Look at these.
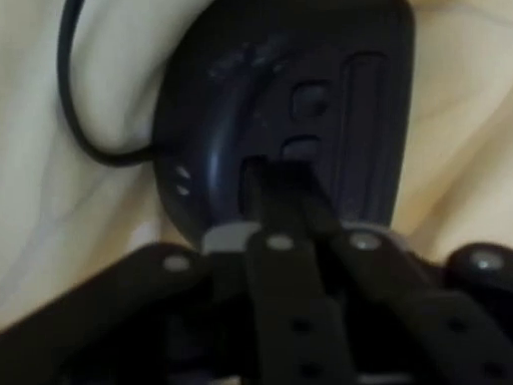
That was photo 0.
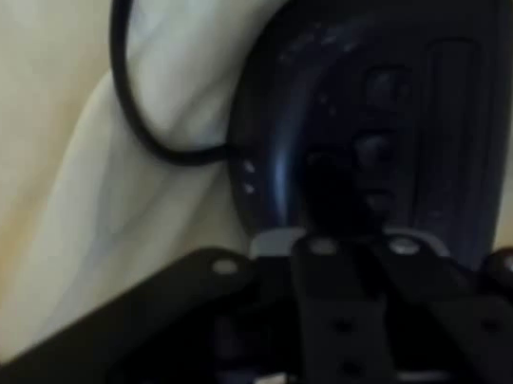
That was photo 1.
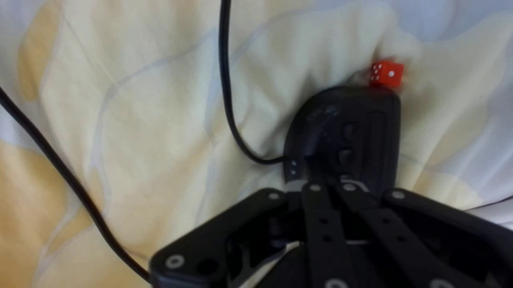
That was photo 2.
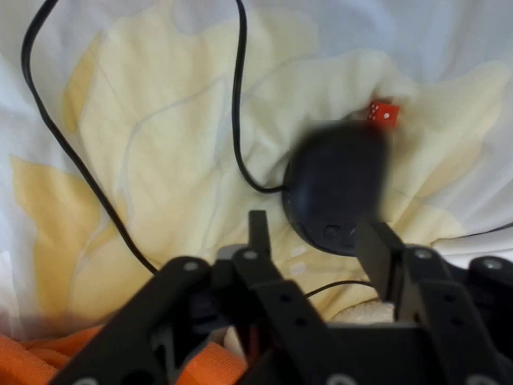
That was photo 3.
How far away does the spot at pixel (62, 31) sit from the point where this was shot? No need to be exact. Somewhere near 9 inches.
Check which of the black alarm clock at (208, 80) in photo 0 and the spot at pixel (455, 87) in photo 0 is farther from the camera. I think the spot at pixel (455, 87) in photo 0.
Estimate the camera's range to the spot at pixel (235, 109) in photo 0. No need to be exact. 7 inches from the camera.
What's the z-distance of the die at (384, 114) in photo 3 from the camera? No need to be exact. 11 inches from the camera.
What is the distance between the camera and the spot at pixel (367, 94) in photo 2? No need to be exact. It's roughly 7 inches from the lens.
